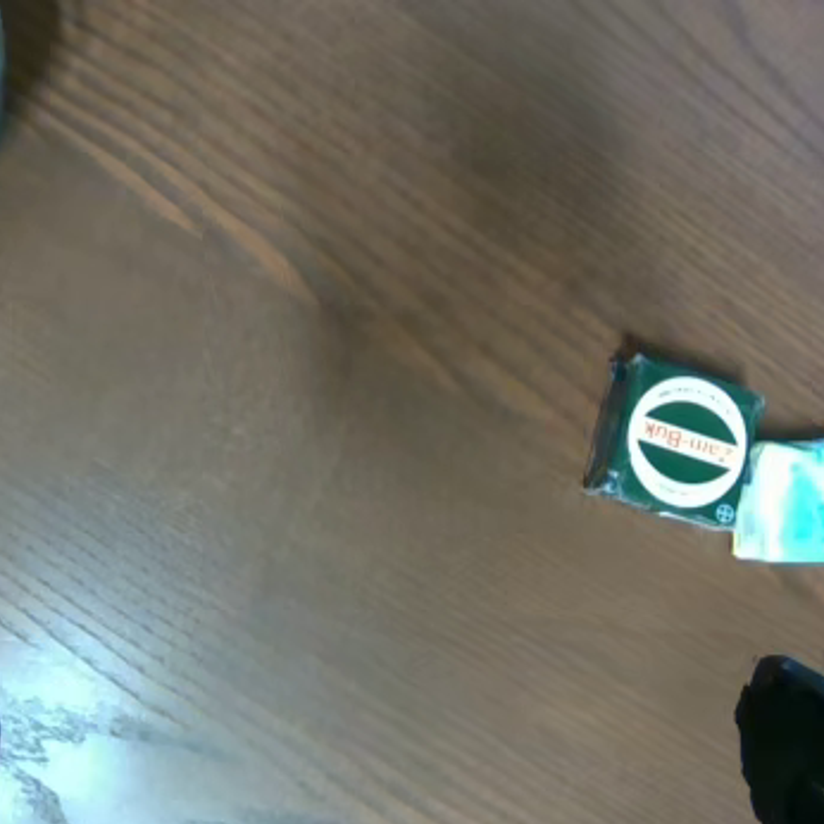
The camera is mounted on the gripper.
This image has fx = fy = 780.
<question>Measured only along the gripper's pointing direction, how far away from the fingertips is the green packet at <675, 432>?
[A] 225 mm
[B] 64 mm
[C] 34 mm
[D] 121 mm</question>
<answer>A</answer>
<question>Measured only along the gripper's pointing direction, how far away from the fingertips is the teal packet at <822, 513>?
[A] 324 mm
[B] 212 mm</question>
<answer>B</answer>
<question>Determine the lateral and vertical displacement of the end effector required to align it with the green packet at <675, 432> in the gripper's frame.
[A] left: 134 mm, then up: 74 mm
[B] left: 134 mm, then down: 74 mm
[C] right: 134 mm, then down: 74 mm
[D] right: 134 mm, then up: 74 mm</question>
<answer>C</answer>
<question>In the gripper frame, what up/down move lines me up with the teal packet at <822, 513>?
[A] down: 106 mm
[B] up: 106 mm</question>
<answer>A</answer>
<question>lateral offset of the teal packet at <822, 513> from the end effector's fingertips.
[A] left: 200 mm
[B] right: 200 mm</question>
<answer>B</answer>
